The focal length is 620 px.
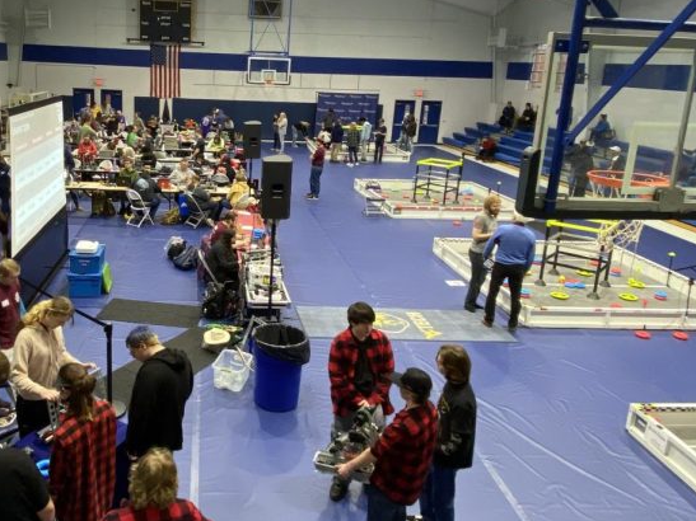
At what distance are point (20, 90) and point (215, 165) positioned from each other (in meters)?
13.2

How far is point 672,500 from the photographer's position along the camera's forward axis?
18.9 feet

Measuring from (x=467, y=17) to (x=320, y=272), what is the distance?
1985 centimetres

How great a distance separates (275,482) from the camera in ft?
16.8

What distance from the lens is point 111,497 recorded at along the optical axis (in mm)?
3716

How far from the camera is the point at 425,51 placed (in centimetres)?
2599

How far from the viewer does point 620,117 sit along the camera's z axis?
446 centimetres

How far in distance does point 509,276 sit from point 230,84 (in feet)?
61.5

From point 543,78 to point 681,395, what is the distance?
4.78 metres

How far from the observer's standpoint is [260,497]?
16.2 ft

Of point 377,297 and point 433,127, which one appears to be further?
point 433,127

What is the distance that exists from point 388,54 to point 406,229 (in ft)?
47.5

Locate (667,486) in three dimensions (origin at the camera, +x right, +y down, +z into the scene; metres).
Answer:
(2.52, 1.80, 5.91)

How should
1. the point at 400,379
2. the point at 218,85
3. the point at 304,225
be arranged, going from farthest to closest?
the point at 218,85 → the point at 304,225 → the point at 400,379

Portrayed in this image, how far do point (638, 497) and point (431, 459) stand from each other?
2.34m

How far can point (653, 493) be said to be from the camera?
578 cm

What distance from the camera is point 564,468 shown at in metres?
5.92

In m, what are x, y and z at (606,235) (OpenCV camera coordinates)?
(3.71, -0.46, 10.16)

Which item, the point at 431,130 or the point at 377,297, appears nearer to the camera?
the point at 377,297

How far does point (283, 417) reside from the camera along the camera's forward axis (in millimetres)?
6002

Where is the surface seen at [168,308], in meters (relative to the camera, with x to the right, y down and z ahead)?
(-2.45, 0.62, 8.04)

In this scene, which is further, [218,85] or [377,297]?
[218,85]

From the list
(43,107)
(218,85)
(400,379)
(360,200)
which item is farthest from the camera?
(218,85)
